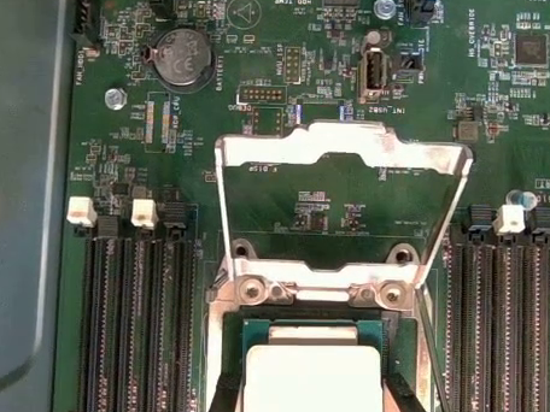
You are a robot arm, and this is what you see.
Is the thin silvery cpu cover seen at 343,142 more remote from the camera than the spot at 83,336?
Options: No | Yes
No
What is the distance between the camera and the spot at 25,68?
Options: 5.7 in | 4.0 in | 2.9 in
5.7 in
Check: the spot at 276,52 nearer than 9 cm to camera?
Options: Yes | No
No
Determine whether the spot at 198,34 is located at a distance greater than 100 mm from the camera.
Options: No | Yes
Yes
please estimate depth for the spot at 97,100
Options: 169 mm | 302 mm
169 mm
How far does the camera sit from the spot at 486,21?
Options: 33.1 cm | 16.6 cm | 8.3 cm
16.6 cm
